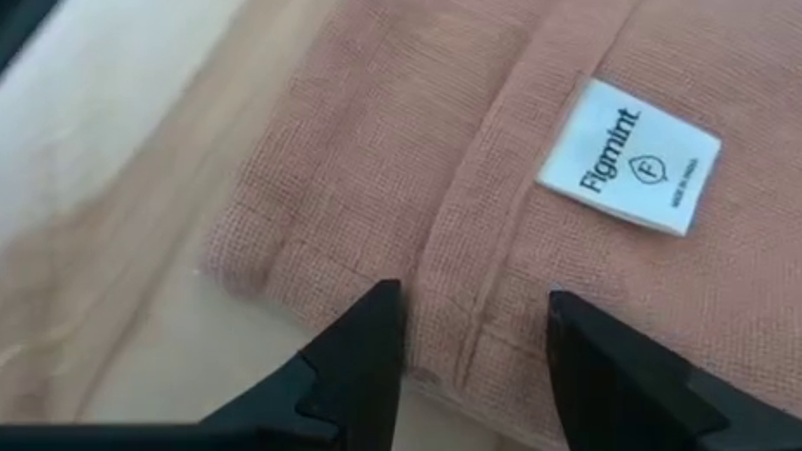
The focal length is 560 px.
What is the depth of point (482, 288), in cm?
10.5
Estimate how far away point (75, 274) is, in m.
0.112
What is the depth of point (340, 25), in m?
0.125
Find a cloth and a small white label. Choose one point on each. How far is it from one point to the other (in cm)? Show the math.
Cloth: at (771, 13), depth ~ 12.3 cm
Small white label: at (633, 158), depth ~ 11.2 cm
Gap across the image ~ 4.9 cm
Depth gap = 12.3 - 11.2 = 1.1 cm
Distance = sqrt(gap across the image**2 + depth gap**2) = sqrt(4.9**2 + 1.1**2) = 5.0 cm
